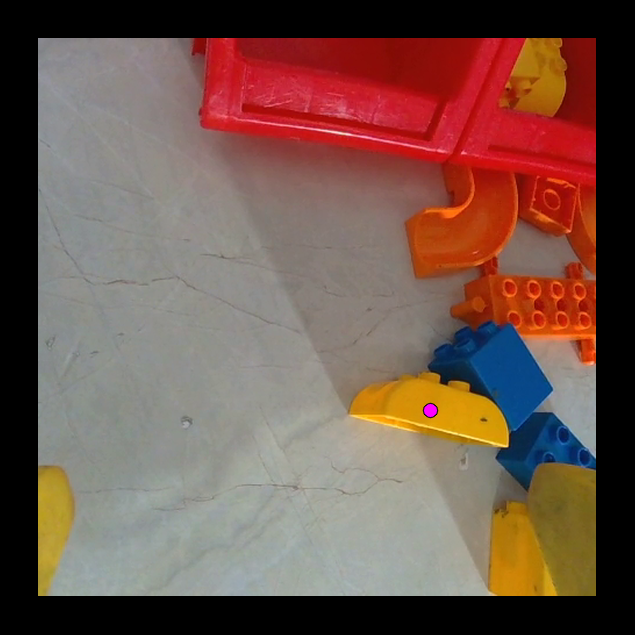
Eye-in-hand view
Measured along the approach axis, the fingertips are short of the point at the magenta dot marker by eight centimetres.
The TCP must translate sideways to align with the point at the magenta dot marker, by five centimetres to the right.
